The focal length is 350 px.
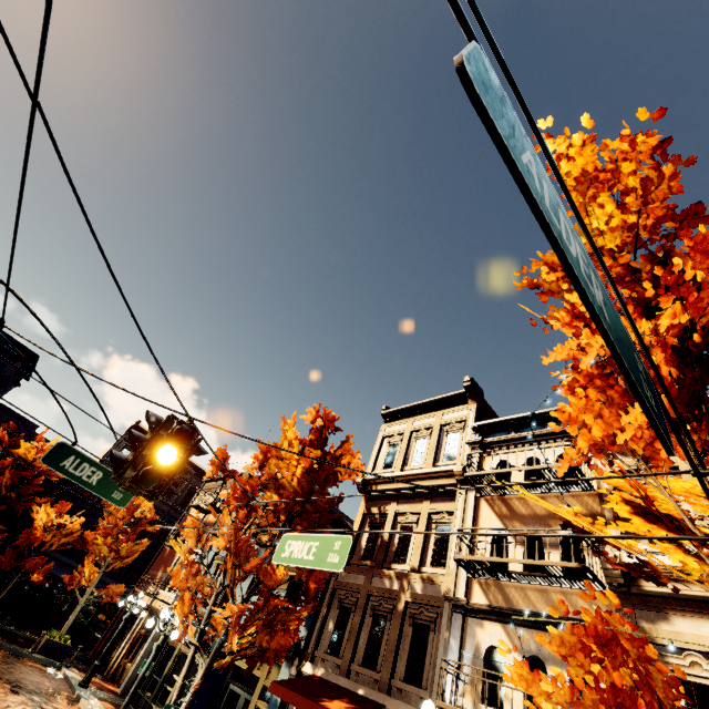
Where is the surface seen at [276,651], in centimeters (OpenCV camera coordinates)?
(-215, 819, 977)

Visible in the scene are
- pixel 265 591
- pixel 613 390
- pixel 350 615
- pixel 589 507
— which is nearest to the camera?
pixel 613 390

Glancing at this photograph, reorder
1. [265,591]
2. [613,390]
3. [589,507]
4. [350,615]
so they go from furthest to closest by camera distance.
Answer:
[350,615] → [265,591] → [589,507] → [613,390]

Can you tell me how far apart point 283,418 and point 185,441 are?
11.2 m

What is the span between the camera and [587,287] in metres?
1.18

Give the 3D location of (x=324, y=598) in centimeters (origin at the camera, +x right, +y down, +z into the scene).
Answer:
(-112, 897, 1302)

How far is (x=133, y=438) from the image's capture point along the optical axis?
435cm

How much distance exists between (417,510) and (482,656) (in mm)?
4992

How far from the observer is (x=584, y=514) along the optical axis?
9.53m

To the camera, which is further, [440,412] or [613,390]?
[440,412]

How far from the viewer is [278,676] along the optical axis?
1167 centimetres

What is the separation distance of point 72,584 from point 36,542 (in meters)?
2.93

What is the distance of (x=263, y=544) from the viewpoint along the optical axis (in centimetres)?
1728

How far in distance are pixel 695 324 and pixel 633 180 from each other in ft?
6.66

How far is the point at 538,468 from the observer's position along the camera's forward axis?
32.3ft

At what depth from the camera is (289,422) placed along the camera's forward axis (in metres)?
14.2

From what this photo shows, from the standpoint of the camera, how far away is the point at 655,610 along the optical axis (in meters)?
7.17

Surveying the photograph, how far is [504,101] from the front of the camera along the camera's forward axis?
3.84 feet

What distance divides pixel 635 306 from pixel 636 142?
204cm

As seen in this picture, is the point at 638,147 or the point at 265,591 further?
the point at 265,591

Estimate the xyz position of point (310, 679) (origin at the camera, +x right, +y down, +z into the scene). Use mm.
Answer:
(-1299, 9652, 10523)

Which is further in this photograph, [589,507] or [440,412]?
[440,412]

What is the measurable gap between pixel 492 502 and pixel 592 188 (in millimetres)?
9773
